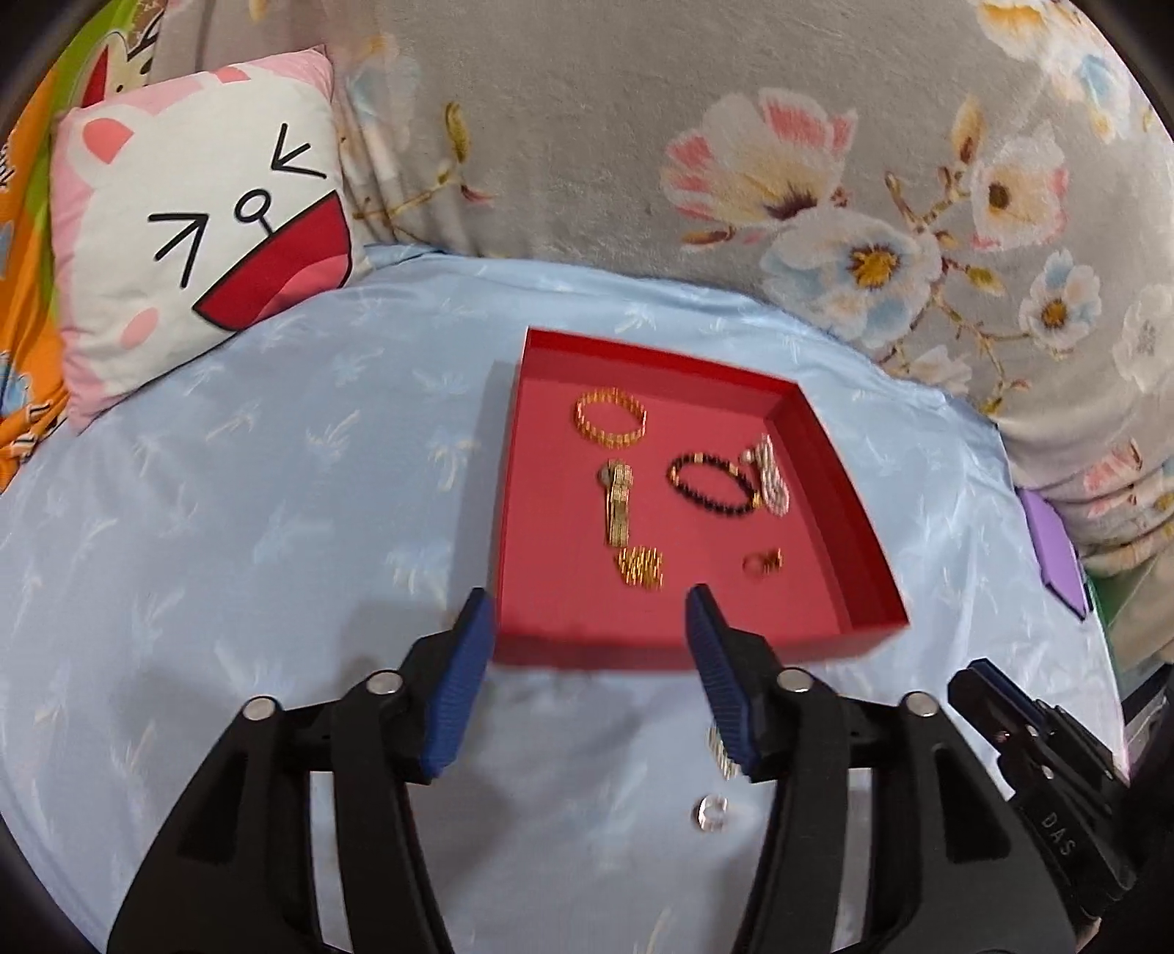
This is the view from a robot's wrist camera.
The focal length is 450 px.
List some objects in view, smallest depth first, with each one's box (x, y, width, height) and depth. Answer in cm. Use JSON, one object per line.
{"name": "gold jewelry", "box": [616, 547, 47, 43], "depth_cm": 26.5}
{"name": "gold jewelry", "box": [742, 548, 42, 29], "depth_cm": 28.7}
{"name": "red box", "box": [495, 329, 413, 340], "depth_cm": 28.7}
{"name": "gold jewelry", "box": [599, 459, 34, 89], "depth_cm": 30.0}
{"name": "gold jewelry", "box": [742, 434, 48, 83], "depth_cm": 32.9}
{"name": "gold jewelry", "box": [574, 387, 73, 62], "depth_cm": 36.5}

